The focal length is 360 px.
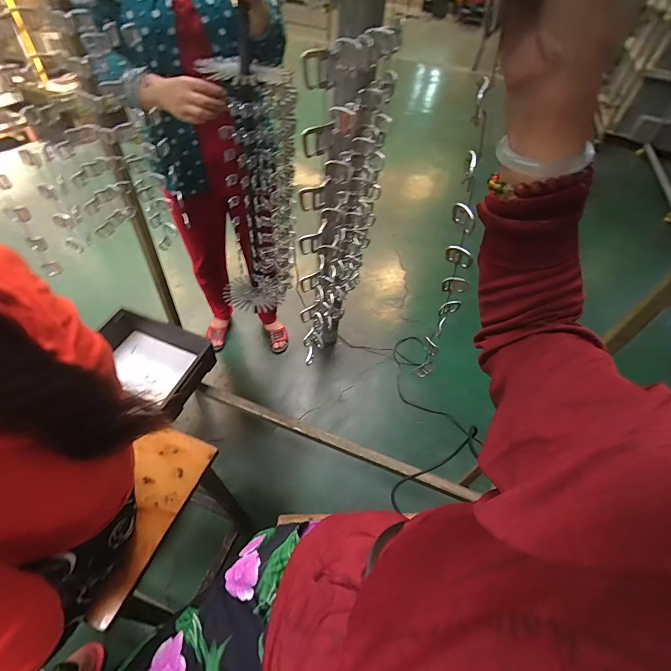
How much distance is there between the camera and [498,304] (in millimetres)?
347

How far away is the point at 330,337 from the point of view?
172.5 cm

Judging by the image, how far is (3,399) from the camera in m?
0.291

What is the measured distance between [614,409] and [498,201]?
0.573 feet

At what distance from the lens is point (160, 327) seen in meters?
1.173

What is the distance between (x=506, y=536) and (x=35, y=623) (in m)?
0.429

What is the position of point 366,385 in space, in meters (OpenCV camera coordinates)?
(0.141, 0.225, 1.617)

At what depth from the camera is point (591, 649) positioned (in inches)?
5.59

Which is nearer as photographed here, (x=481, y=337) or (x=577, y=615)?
(x=577, y=615)

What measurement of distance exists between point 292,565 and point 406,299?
1713mm

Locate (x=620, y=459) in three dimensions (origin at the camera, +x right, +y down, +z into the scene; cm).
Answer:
(13.8, 6.0, 17.2)

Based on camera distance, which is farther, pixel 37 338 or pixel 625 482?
pixel 37 338

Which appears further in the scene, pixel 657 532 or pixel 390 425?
pixel 390 425

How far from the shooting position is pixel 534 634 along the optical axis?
0.156 m

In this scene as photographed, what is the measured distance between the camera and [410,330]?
5.893 ft

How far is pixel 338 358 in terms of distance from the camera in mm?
1669

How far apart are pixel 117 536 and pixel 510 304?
0.597 m

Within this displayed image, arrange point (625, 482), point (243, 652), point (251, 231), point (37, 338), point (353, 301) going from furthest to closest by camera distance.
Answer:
point (353, 301) > point (251, 231) > point (243, 652) > point (37, 338) > point (625, 482)

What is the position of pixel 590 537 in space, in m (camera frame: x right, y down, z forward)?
(0.115, 0.091, 0.160)

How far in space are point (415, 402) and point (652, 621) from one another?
1.488 meters

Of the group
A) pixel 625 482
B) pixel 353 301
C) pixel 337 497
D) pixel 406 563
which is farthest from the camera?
pixel 353 301

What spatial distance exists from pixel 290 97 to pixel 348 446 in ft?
2.991

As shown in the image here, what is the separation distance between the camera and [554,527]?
0.177 meters
